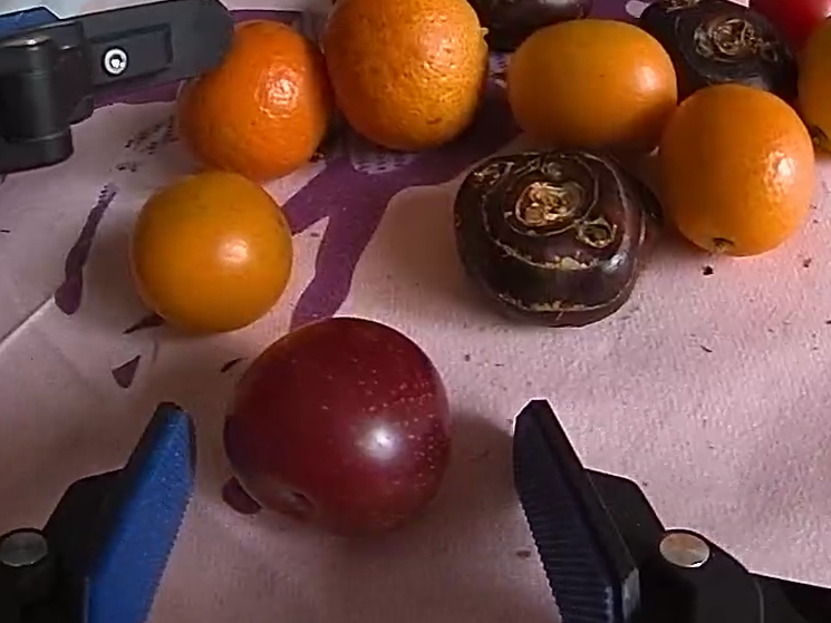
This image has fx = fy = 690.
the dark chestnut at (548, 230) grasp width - 3.9 cm.
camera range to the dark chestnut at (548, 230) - 13.1 cm.
